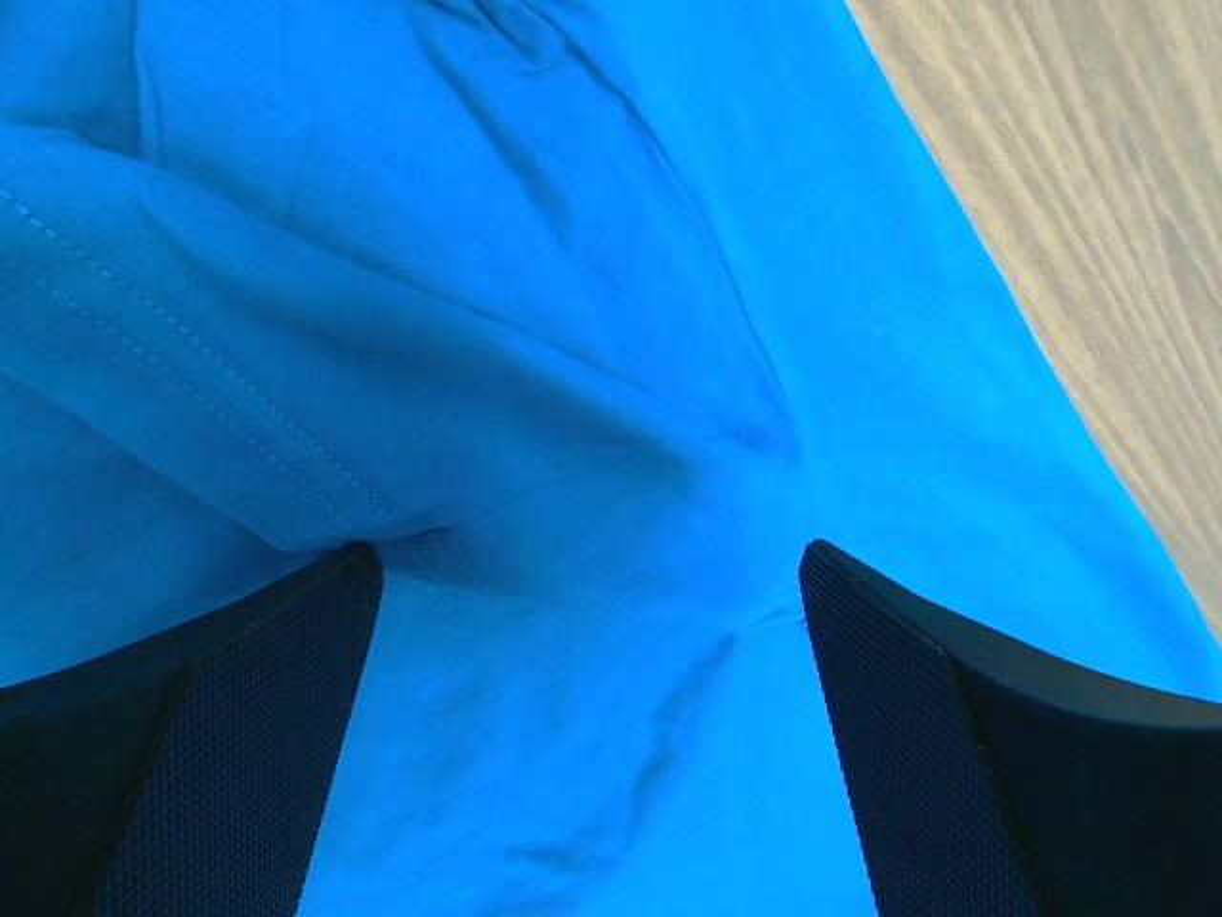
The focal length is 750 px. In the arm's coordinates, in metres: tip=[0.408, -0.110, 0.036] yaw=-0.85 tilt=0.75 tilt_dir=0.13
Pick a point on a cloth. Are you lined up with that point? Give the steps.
Cloth: at (587, 306)
Where the gripper would land if it went straight down: (538, 511)
Gap right in the picture ≈ 0.013 m
Gap up in the picture ≈ 0.046 m
Picture right, in the arm's axes = (cos(yaw), sin(yaw)) = (cos(-0.85), sin(-0.85)) = (0.660, -0.751)
Picture up, in the arm's axes = (-sin(yaw), cos(yaw)) = (0.751, 0.660)
Move = gap right × picture right + gap up × picture up = 0.013 × (0.660, -0.751) + 0.046 × (0.751, 0.660) = (0.043, 0.021) m
Goal = tip + move = (0.408, -0.110) + (0.043, 0.021) = (0.451, -0.089) m
Length of the move = √(0.043² + 0.021²) = 0.048 m
Lined up (within 0.02 m)? 0.048 ≥ 0.02, so no
